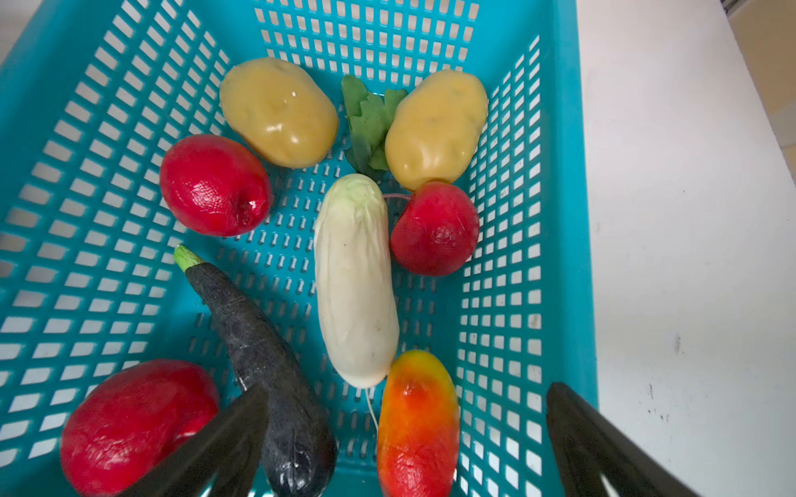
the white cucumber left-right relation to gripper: Left.
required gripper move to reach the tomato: 0.112 m left, 0.042 m up and 0.101 m forward.
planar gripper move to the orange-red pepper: 0.007 m right and 0.062 m down.
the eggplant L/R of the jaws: Left.
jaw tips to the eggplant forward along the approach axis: 0.063 m.
